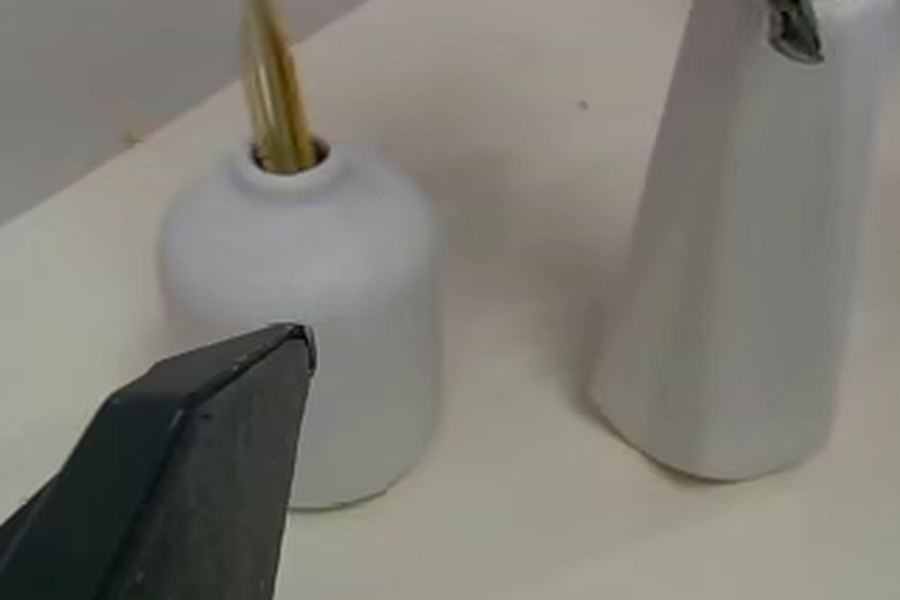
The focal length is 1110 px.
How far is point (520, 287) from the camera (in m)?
0.368
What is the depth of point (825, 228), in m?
0.266
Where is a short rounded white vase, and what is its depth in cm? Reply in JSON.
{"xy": [724, 337], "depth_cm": 28.0}
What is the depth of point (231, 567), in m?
0.080
